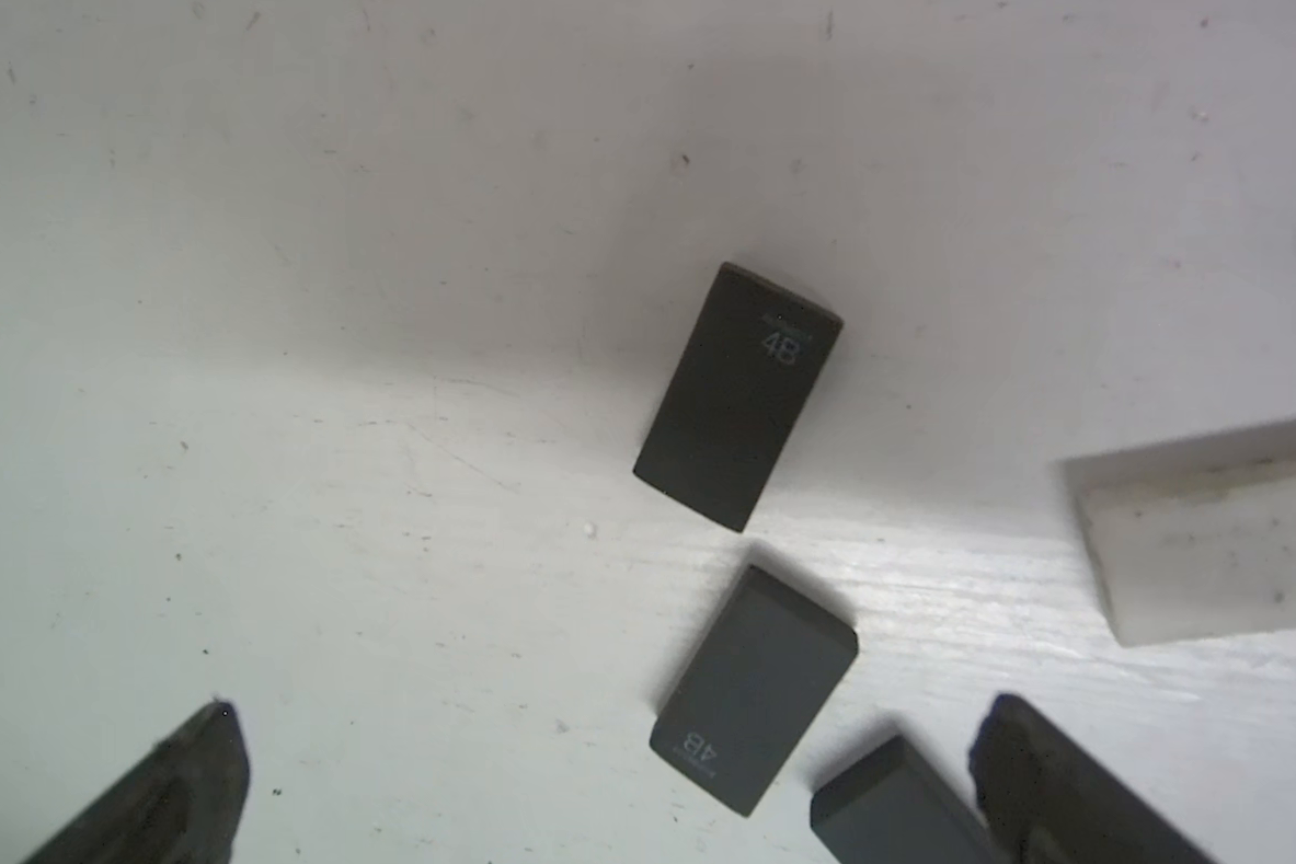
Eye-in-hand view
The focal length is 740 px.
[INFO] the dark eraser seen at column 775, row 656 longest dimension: 45mm
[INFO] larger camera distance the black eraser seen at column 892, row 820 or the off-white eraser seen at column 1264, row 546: the black eraser
